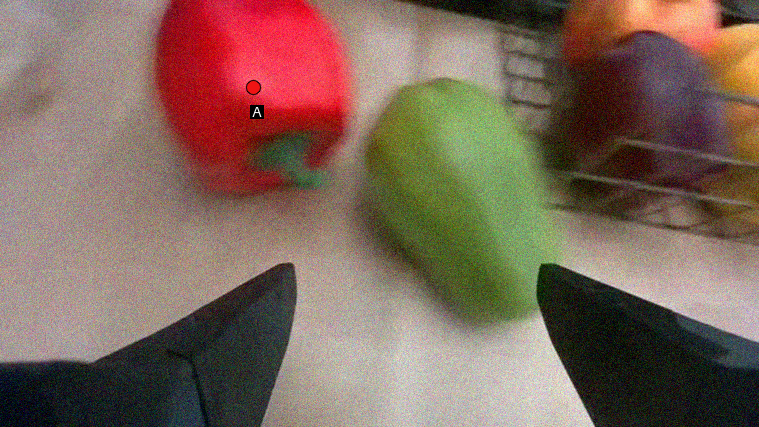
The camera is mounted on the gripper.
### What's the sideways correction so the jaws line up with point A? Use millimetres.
Left: 52 mm.

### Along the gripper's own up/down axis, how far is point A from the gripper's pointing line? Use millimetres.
Up: 51 mm.

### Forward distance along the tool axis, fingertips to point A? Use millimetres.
34 mm.

